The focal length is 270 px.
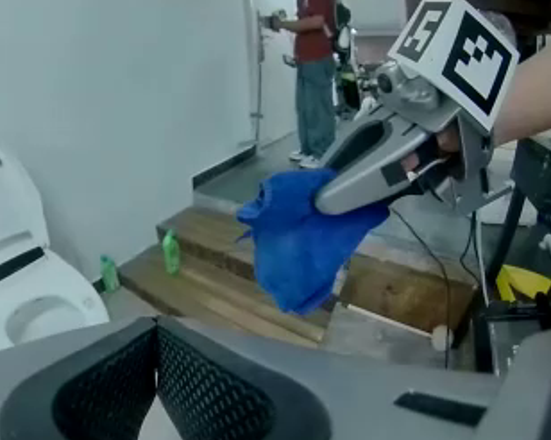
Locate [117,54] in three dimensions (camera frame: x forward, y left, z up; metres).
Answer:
(0.949, 0.673, 0.777)

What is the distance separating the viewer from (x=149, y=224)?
1.430 metres

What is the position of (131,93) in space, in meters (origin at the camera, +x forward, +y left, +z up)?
(1.087, 0.660, 0.621)

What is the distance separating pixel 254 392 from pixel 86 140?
122.2cm

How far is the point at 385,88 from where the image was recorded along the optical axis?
0.246 metres

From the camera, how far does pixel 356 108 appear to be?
2.144 meters

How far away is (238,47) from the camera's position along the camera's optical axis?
1877mm

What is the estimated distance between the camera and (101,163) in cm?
103.0

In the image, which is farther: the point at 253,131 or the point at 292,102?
the point at 292,102

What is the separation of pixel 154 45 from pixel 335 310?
160.5cm

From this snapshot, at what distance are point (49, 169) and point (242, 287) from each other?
1.013 m

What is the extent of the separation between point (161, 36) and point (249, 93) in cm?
104.5

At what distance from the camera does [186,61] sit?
1395 mm

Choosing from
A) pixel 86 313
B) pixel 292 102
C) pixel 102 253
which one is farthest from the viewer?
pixel 292 102

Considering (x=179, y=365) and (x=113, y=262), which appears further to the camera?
(x=113, y=262)

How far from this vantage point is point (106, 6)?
0.819 m

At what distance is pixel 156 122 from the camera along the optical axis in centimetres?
129.0
